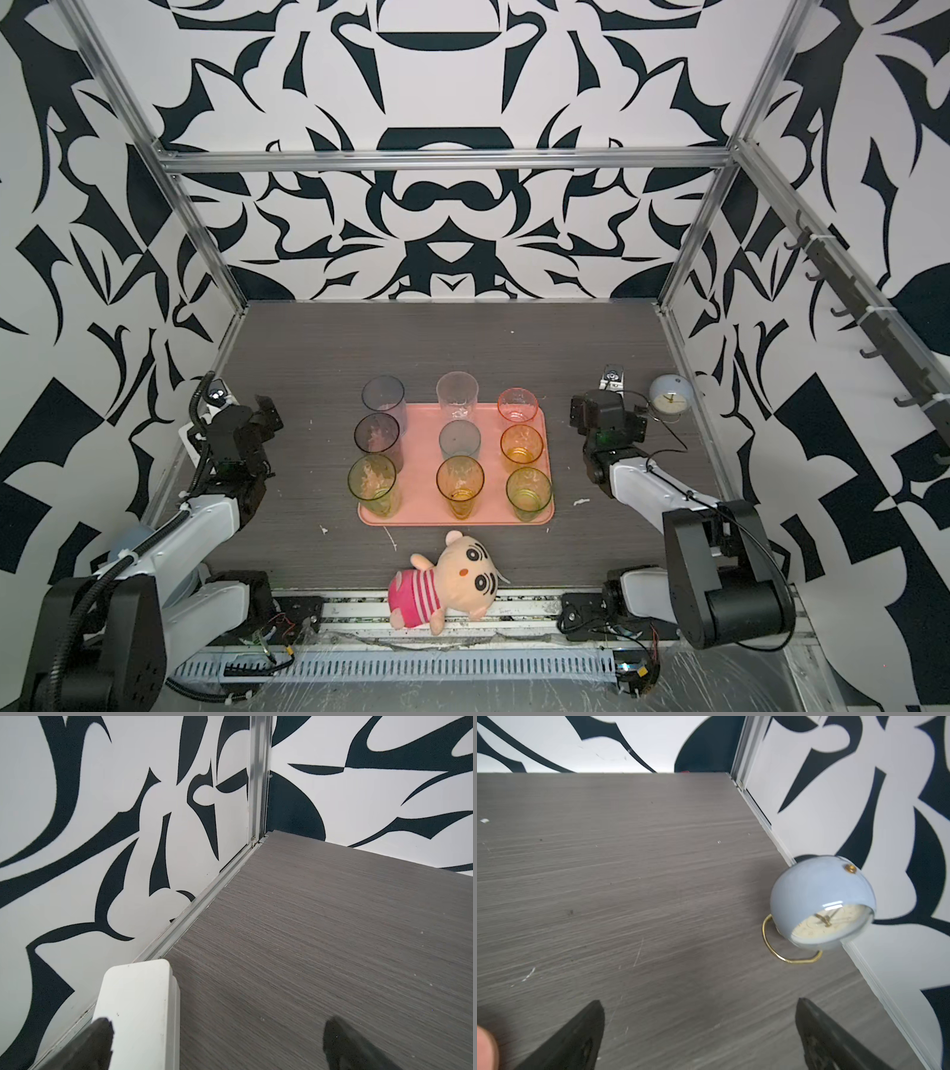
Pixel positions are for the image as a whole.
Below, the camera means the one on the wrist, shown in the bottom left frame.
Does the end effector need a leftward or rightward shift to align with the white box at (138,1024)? left
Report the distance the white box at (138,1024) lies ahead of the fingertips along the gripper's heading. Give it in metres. 0.063
